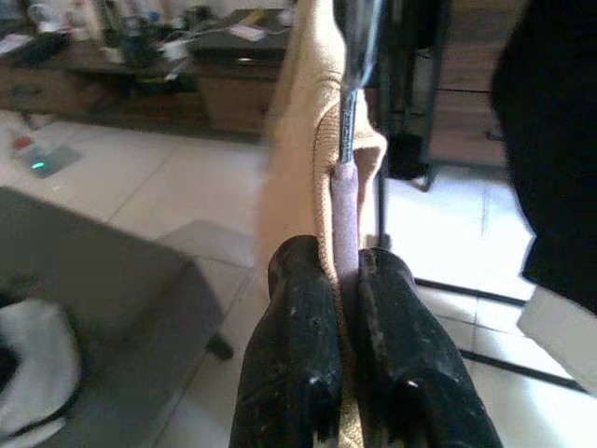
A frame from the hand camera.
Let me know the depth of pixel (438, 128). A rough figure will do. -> 89 cm
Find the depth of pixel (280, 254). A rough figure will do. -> 8 cm
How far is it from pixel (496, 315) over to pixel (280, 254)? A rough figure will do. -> 87 cm
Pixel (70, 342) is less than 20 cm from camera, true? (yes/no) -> No
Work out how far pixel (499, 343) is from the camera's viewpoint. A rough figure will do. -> 77 cm
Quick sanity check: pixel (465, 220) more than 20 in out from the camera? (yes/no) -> Yes
